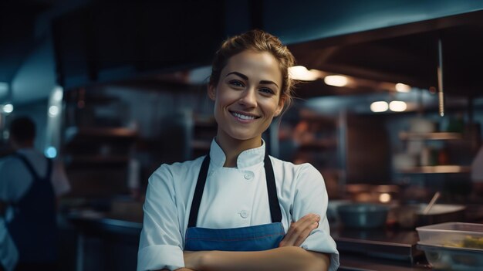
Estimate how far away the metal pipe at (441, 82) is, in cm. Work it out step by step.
Edge pixels: (439, 38), (441, 116)
Physical span ≈ 38.0 cm
Span in the image = √((441 − 439)² + (116 − 38)²) = 78 px
Focal length ≈ 490 px
Depth = focal length × physical span ÷ span in the image = 490 × 38.0 ÷ 78 = 238.7 cm
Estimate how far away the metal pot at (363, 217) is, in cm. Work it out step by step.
Edge pixels: (337, 212), (388, 212)
Physical span ≈ 27.6 cm
Span in the image = 388 − 337 = 51 px
Depth = focal length × physical span ÷ span in the image = 490 × 27.6 ÷ 51 = 265.2 cm
